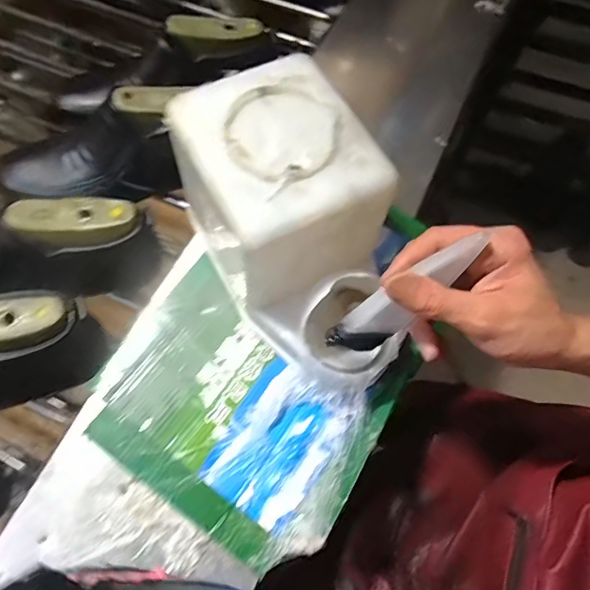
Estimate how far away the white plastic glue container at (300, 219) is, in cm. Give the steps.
Endpoints: (249, 68), (363, 388)
Real span ≈ 29.1 cm
Span in the image = √((363 − 249)² + (388 − 68)²) = 340 px
Focal length ≈ 450 px
Depth = focal length × real span ÷ span in the image = 450 × 29.1 ÷ 340 = 38.5 cm
